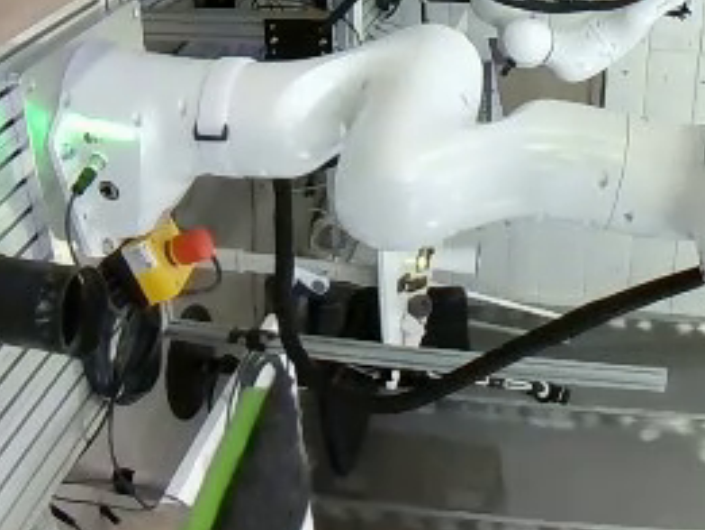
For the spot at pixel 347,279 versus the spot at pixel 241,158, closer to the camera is the spot at pixel 241,158.
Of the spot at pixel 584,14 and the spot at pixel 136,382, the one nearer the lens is the spot at pixel 136,382.
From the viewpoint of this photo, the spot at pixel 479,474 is 3.4 metres away.
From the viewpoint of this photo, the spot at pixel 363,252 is 2.2 metres away.
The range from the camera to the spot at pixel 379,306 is 2.2 metres.
